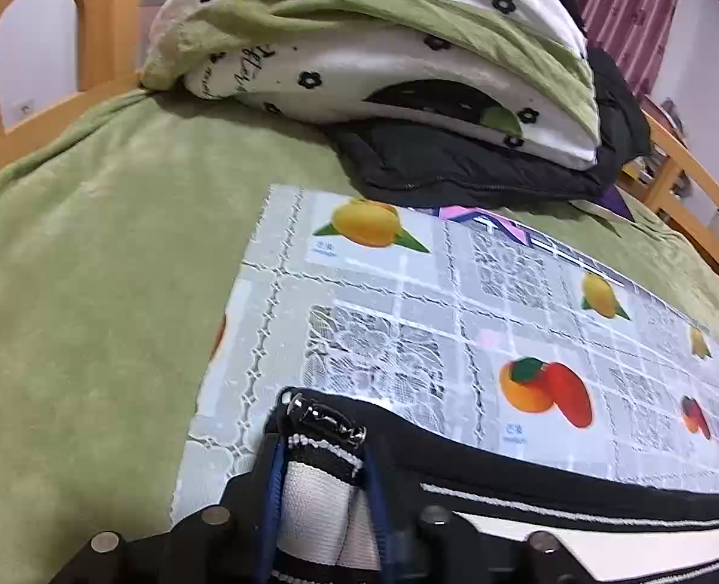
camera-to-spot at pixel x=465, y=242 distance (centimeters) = 30.5
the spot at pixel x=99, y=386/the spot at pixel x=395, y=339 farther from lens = spot at pixel x=395, y=339
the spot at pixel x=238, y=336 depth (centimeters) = 18.6
